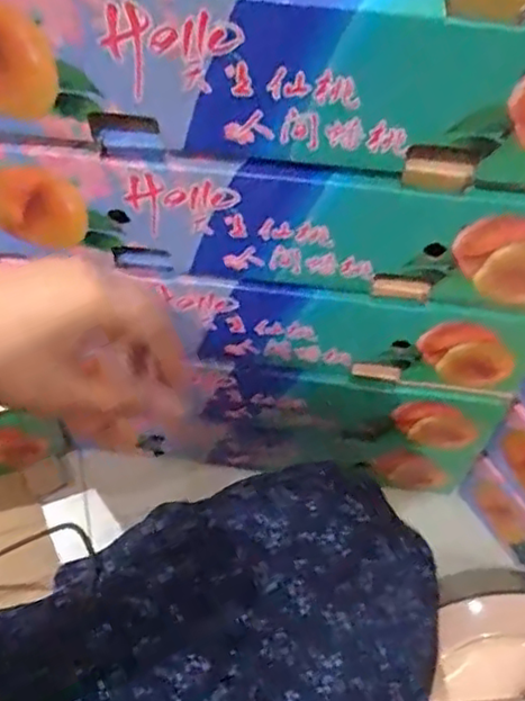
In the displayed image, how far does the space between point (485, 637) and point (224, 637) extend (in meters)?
0.243

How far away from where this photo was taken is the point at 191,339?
21.53 inches

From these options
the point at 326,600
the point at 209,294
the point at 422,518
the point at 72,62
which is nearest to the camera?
the point at 72,62

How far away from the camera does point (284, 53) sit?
363 millimetres

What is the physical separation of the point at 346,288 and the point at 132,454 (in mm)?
319

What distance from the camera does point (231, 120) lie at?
396 millimetres

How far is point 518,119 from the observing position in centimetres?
37.7

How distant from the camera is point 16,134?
0.419 m

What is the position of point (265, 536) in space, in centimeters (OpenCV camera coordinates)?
(0.2, 12.6, 46.3)

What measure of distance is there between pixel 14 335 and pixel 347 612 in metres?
0.260

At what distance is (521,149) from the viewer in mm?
390

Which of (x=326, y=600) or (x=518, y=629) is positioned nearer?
(x=326, y=600)

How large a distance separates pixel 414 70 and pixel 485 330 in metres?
0.201

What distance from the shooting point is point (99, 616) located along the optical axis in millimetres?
441

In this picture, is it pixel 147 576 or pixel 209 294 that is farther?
pixel 209 294

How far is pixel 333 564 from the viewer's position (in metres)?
0.450

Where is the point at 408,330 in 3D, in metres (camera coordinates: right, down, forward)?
(0.104, -0.011, 0.516)

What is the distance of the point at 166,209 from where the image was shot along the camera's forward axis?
450mm

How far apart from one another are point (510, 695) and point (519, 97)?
432 mm

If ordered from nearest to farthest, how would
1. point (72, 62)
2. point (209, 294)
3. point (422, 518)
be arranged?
point (72, 62), point (209, 294), point (422, 518)

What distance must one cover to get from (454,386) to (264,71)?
0.294 m

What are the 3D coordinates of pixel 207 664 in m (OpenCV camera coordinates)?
(-0.034, 0.192, 0.409)

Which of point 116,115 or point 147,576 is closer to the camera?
point 116,115
